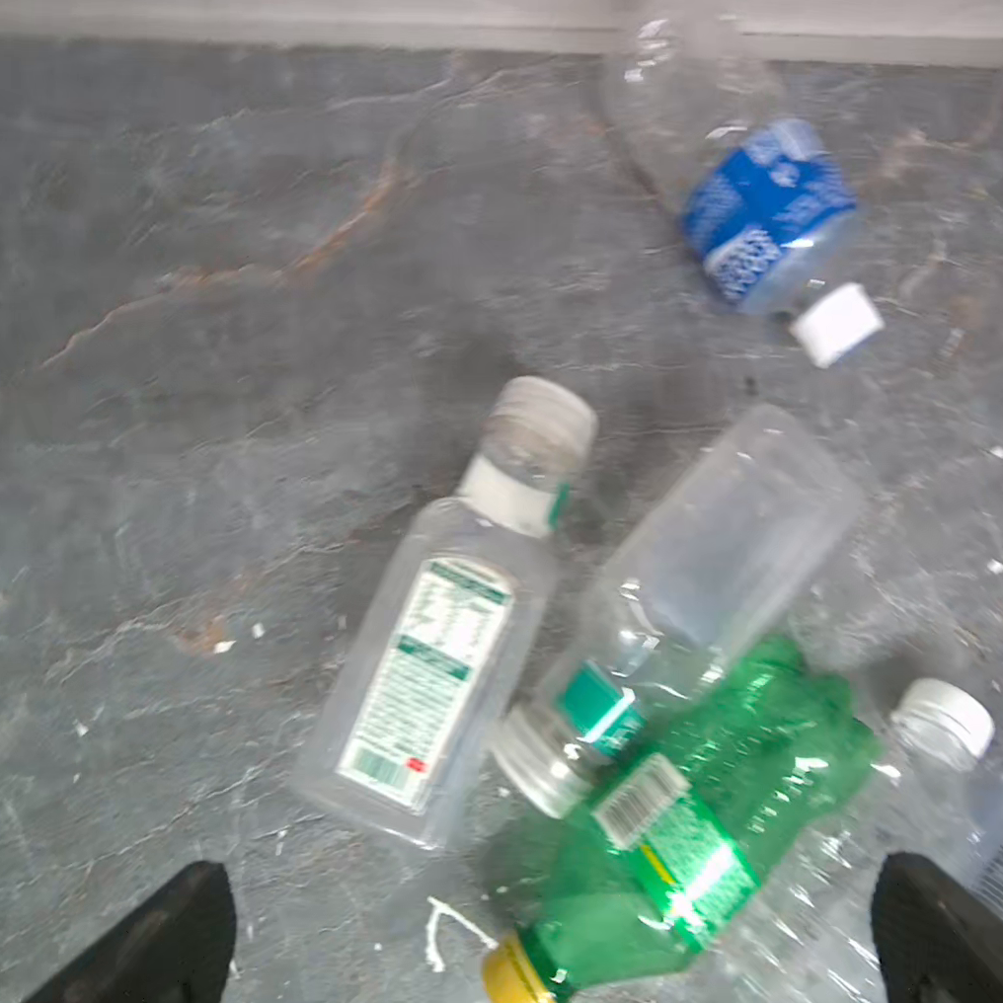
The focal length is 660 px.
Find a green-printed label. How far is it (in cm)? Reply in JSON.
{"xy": [600, 705], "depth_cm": 24.2}
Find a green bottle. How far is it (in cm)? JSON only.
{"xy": [679, 836], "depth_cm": 21.9}
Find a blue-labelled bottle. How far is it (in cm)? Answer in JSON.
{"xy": [738, 170], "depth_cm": 27.3}
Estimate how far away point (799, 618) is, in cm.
30.0
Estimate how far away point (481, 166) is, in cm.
32.4
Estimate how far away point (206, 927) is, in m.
0.089
